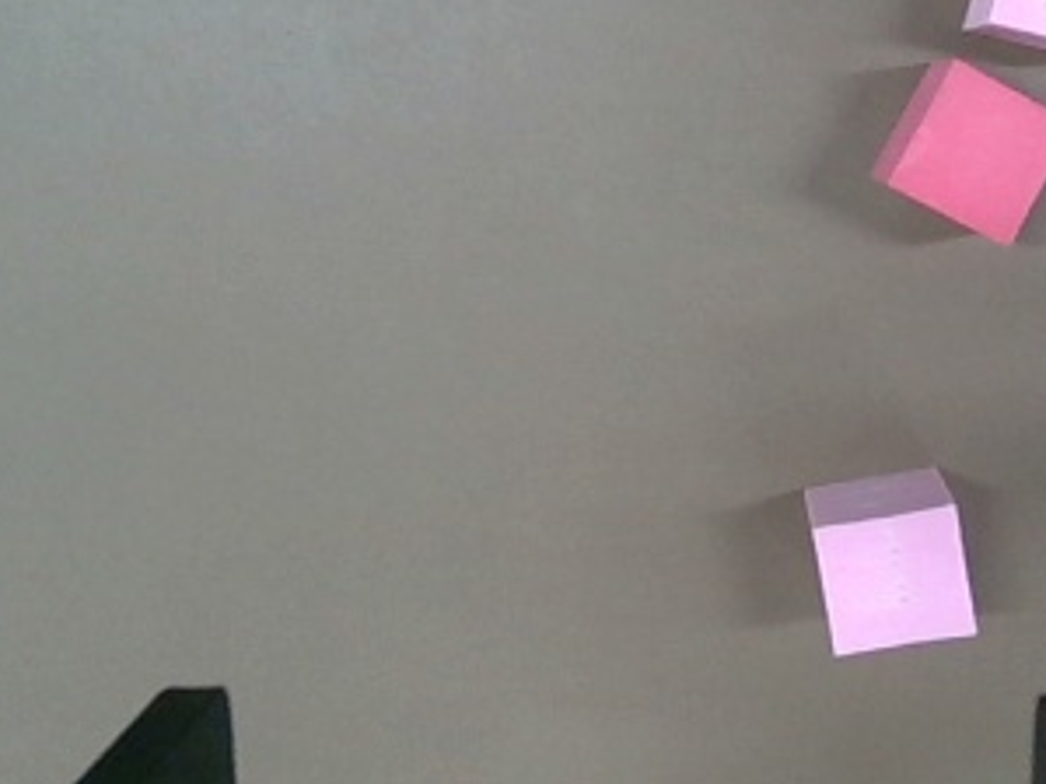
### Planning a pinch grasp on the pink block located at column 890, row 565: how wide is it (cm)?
approx. 6.3 centimeters

